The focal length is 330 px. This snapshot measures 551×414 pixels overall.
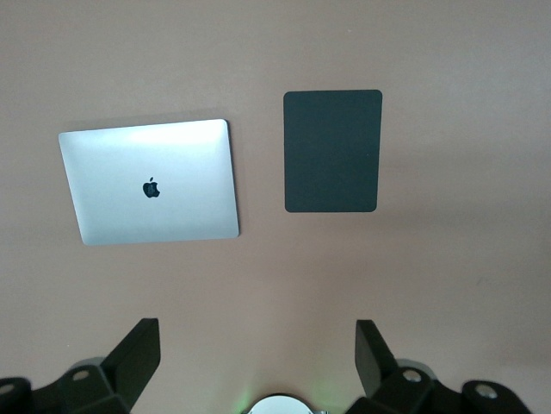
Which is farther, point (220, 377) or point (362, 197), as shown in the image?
point (220, 377)

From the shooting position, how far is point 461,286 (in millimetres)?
633

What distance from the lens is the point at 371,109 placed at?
55.9 cm

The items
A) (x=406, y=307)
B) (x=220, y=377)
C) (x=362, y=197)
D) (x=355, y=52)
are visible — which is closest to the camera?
(x=355, y=52)

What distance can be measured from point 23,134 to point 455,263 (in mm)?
826

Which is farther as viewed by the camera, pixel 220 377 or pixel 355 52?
pixel 220 377

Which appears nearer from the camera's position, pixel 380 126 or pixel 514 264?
pixel 380 126

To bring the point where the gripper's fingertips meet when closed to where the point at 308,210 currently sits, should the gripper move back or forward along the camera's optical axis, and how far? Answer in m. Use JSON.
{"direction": "forward", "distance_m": 0.444}

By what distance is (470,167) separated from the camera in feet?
1.893

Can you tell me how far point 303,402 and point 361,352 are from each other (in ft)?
2.200

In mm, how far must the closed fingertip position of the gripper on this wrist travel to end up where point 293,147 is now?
452

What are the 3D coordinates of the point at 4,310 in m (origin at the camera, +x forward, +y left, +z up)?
(0.691, 0.571, -0.207)

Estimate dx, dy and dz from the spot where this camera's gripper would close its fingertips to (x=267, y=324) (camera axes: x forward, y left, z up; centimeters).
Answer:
(50.8, 1.2, -16.7)

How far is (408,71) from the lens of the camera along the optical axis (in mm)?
543

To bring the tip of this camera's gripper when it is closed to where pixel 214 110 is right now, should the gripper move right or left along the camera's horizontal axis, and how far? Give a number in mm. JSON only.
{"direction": "left", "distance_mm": 99}

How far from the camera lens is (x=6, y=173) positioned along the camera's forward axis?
61.7cm

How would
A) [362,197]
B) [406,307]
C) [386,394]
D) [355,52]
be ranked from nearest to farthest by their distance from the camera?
[386,394] < [355,52] < [362,197] < [406,307]

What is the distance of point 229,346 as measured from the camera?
2.262ft

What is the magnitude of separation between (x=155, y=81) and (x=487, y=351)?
812 millimetres

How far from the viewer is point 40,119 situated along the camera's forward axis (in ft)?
1.935

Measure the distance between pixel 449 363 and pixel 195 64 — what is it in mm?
751

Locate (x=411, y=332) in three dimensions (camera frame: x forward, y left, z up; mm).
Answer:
(662, -267, -243)

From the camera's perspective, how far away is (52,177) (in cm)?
61.5

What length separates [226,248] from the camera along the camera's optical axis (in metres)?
0.635

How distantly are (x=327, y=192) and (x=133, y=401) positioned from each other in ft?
1.645

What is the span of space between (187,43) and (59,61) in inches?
8.81

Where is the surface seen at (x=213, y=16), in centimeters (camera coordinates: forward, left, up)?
(53.7, 10.4, 31.4)
